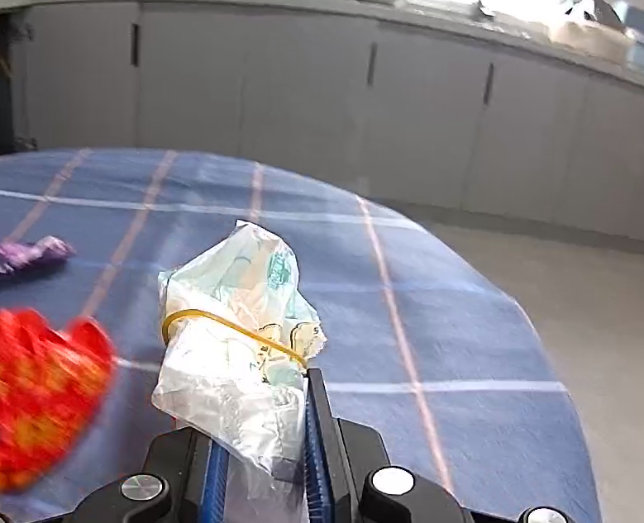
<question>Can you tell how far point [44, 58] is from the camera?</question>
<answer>It's roughly 1.550 m from the lens.</answer>
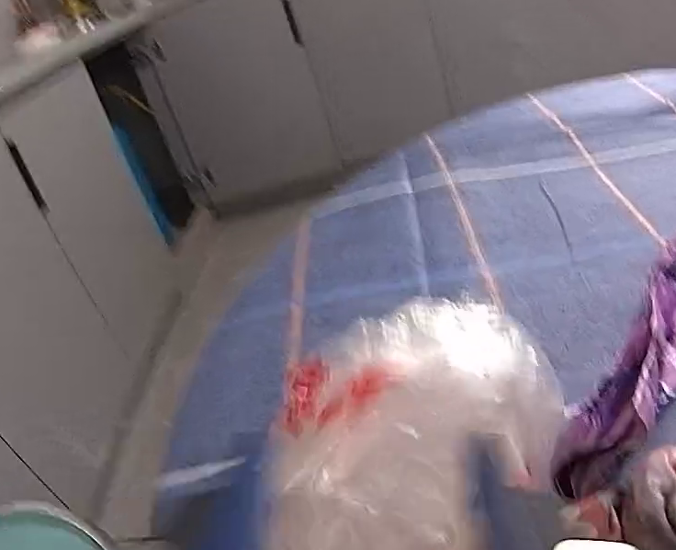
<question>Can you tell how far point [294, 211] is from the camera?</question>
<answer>It's roughly 1.820 m from the lens.</answer>
